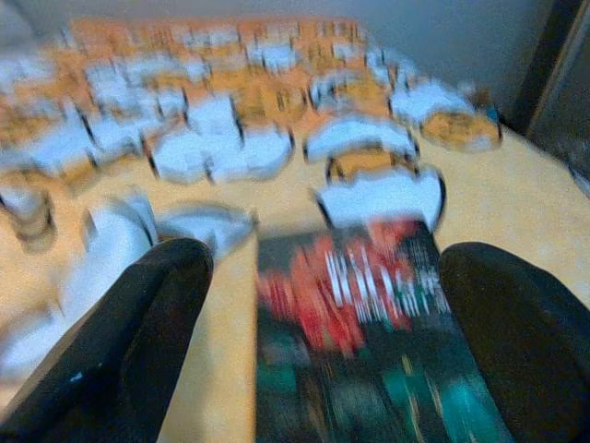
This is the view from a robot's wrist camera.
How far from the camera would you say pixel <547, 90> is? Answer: It's about 121.0 centimetres away.
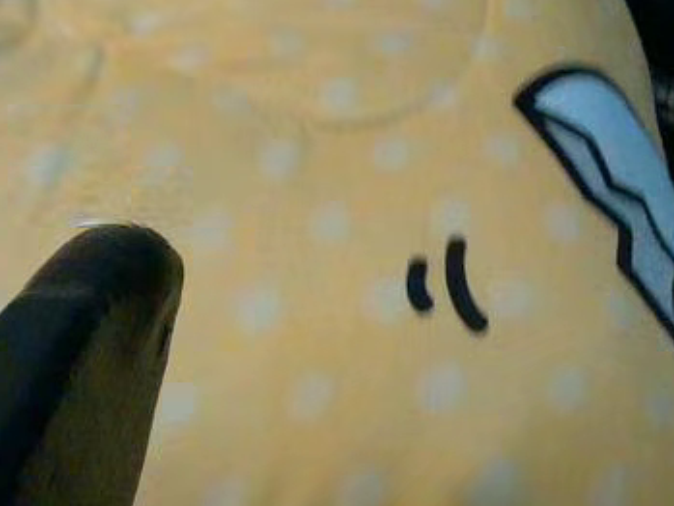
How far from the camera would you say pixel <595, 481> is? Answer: It's about 19.2 centimetres away.
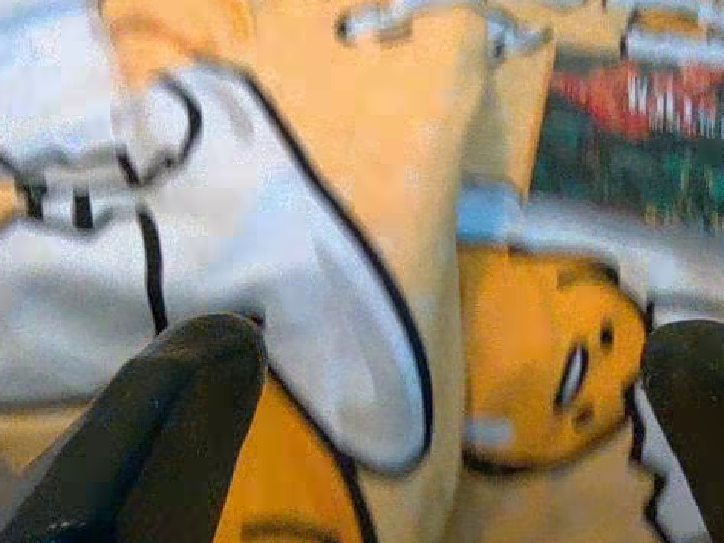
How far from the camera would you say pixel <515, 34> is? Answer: It's about 47.8 centimetres away.
